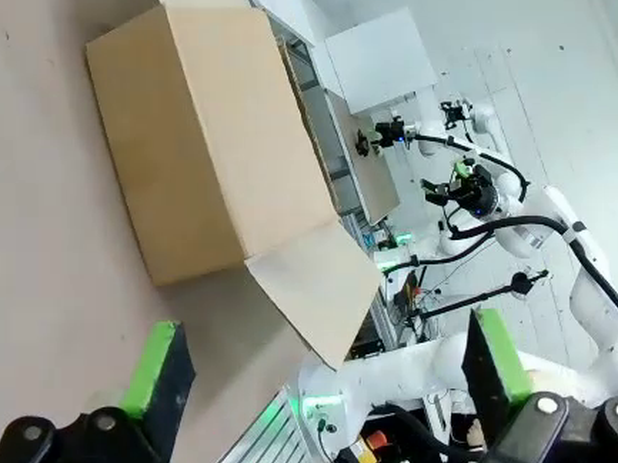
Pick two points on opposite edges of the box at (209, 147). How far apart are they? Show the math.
Physical span ≈ 18.8 cm
Endpoints: (122, 186), (297, 109)
Span in the image = √((297 − 122)² + (186 − 109)²) = 191 px
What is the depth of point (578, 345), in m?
3.091
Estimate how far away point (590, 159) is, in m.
3.111
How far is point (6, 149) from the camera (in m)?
0.355
